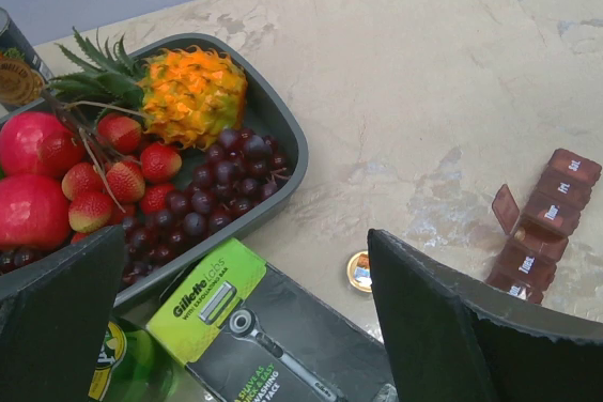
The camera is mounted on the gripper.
Q: What side-to-side motion aligns the claw with the razor package at (276,354), in m?
A: Right: 0.014m.
Q: I need to line up with the green bottle. How far sideways, in m?
A: Left: 0.079m.
Q: How much does the wrist need to advance for the fingertips to be even with the razor package at (276,354), in m?
A: 0.018m.
Q: Estimate how far from the lens the green bottle is. Use m.
A: 0.271m.
